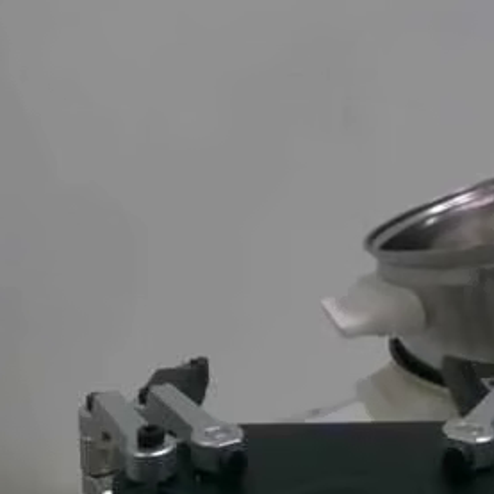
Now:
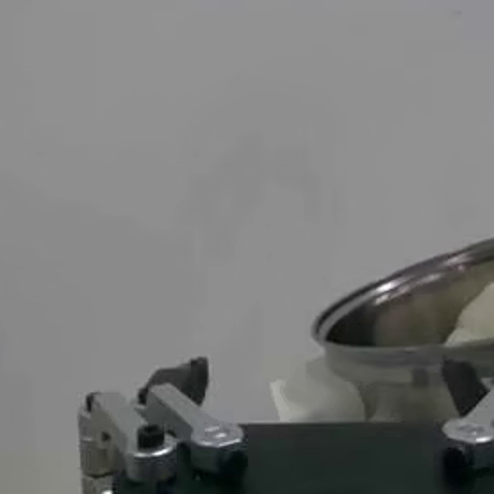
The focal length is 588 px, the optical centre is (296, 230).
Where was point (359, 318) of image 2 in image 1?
[409, 238]
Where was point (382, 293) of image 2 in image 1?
[433, 215]
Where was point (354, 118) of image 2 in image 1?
[398, 46]
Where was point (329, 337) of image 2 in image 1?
[383, 248]
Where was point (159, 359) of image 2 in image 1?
[206, 288]
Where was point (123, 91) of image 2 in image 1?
[166, 22]
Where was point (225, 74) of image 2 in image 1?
[268, 2]
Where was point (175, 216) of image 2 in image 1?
[220, 148]
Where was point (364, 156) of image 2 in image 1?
[409, 85]
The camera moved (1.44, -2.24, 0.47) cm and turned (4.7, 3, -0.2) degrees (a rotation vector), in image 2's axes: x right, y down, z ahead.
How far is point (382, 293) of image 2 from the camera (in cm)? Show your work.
Match in image 1: (433, 215)
Lens distortion: small
Corrected for the turn = (433, 215) rotated by (-4.7, -3, 0.2) degrees = (401, 264)
Disparity in y = 264 - 293 = -29 px
Pixels from centre = 264 - 230 = 34 px
Depth = (focal length × move down - pixels from centre × move ahead) / disparity = (588 × (-2.24) - 34 × 0.47) / (-29) = (-1317.12 - 15.98) / (-29) = -1333.1 / (-29) = 46.0 cm
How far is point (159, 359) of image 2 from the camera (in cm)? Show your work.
Match in image 1: (206, 288)
Lens distortion: small
Corrected for the turn = (206, 288) rotated by (-4.7, -3, 0.2) degrees = (173, 338)
Disparity in y = 338 - 359 = -21 px
Pixels from centre = 338 - 230 = 108 px
Depth = (focal length × move down - pixels from centre × move ahead) / disparity = (588 × (-2.24) - 108 × 0.47) / (-21) = (-1317.12 - 50.76) / (-21) = -1367.88 / (-21) = 65.1 cm
